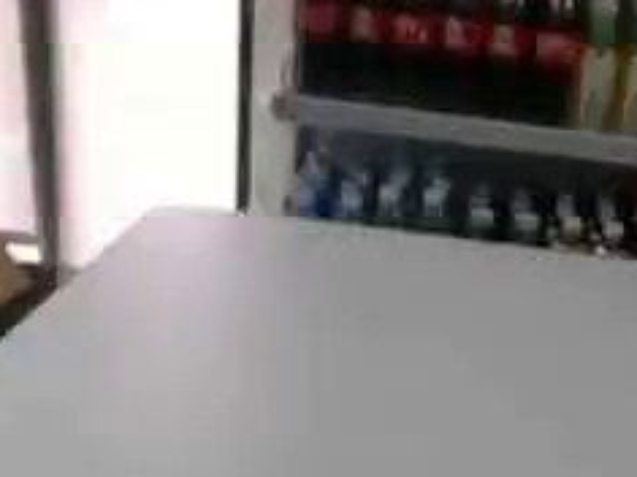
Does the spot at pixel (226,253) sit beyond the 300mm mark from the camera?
Yes
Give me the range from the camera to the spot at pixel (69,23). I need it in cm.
211cm
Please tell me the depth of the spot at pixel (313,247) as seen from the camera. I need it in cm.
64cm
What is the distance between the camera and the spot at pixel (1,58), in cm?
218cm
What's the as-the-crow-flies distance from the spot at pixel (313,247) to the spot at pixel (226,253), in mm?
61mm
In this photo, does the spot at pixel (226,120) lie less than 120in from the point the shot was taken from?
Yes
